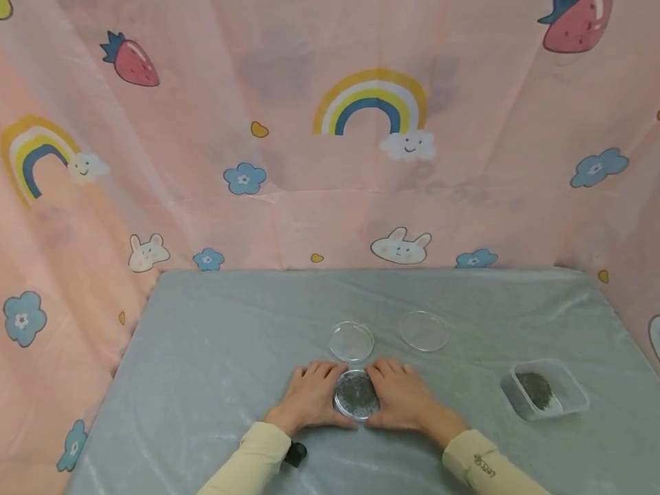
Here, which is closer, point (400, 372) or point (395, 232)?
point (400, 372)

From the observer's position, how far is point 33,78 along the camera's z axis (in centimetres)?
48.1

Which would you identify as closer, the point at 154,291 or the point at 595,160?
the point at 595,160

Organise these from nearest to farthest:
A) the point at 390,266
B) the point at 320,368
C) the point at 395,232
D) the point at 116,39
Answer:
the point at 116,39 → the point at 320,368 → the point at 395,232 → the point at 390,266

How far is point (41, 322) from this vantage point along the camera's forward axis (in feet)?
1.501

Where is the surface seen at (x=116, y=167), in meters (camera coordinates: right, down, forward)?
(-0.433, -0.180, 0.623)

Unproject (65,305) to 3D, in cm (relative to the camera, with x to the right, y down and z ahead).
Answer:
(-44.8, 10.9, 50.9)

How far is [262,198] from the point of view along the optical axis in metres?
0.691

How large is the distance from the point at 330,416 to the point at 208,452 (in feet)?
0.747

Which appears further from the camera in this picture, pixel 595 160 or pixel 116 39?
pixel 595 160

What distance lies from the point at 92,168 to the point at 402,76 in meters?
0.583

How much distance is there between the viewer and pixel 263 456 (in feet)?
1.466

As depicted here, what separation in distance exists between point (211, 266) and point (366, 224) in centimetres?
40.6

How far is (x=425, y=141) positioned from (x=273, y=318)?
48.5 centimetres

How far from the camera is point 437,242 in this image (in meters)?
0.762

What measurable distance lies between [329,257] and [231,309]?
0.875 ft

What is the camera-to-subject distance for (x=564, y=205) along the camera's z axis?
69.4 cm

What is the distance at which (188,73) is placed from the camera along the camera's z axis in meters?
0.506

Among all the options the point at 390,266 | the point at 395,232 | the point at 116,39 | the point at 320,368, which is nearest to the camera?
the point at 116,39

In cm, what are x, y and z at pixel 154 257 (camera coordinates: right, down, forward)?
(-44.9, 2.8, 80.0)

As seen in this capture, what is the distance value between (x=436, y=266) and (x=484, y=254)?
101mm

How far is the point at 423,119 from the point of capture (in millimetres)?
559

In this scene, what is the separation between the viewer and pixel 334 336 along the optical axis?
685 millimetres
